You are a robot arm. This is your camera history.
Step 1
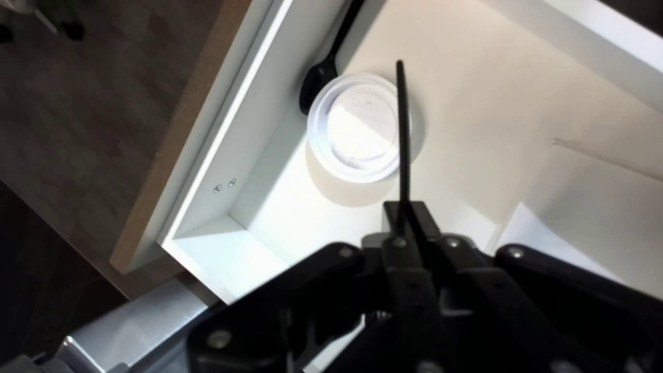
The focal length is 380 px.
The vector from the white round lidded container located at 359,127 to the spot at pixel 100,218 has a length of 162.0 centimetres.
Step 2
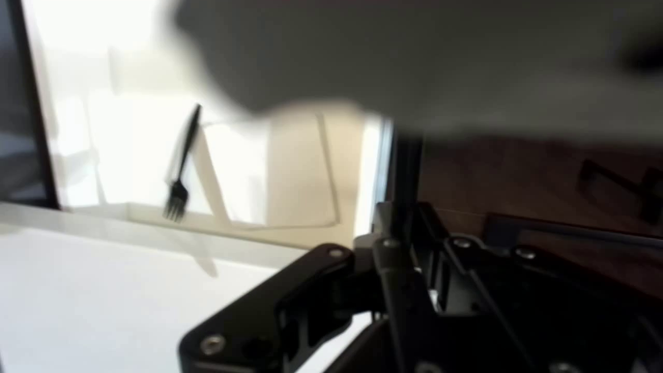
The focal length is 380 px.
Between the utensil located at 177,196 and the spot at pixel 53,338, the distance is 18.4 centimetres.
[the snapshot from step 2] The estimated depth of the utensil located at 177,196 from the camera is 45.0 centimetres.
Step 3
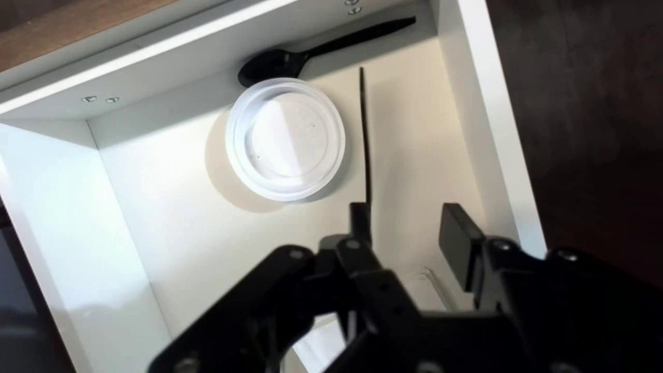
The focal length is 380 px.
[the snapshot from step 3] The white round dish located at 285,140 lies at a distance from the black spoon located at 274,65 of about 5.7 centimetres.
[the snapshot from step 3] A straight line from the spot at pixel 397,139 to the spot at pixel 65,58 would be 22.0 centimetres long.
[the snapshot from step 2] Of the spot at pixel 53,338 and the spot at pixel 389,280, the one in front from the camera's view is the spot at pixel 389,280.
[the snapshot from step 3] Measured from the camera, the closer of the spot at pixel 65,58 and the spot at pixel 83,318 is the spot at pixel 65,58.
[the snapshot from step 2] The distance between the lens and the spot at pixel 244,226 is 44.1 centimetres.
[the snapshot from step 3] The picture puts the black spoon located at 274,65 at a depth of 28.4 centimetres.
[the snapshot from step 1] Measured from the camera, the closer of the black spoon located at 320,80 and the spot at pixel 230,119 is the spot at pixel 230,119.
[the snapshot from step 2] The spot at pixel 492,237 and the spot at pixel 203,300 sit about 28.5 centimetres from each other.
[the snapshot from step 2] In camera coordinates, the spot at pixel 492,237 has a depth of 38.8 centimetres.
